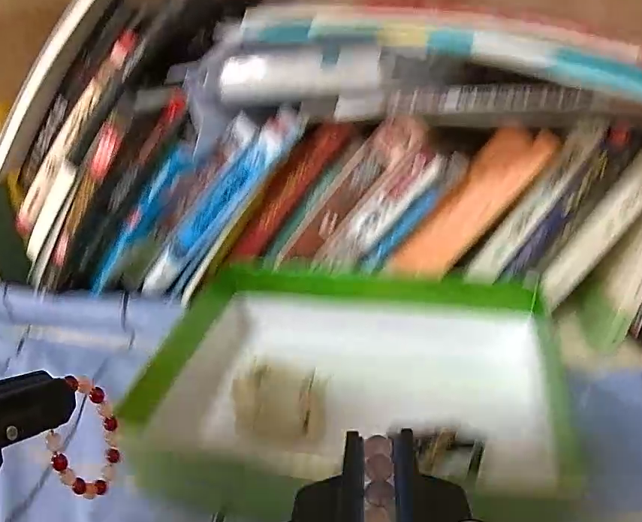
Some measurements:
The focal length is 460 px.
- the surface at (311,304) depth (from camera): 41.1 cm
- the surface at (232,114) depth from viewpoint: 36.4 cm
- the surface at (114,188) or the surface at (483,50) farther away: the surface at (114,188)
- the surface at (114,188)–the surface at (483,50) distance: 31.6 cm
- the surface at (229,490) range from camera: 24.0 cm
- camera range to the surface at (583,376): 34.4 cm
- measured distance the surface at (583,376) to the surface at (229,490): 30.2 cm
- Euclidean distance the surface at (311,304) to the surface at (232,114): 17.9 cm
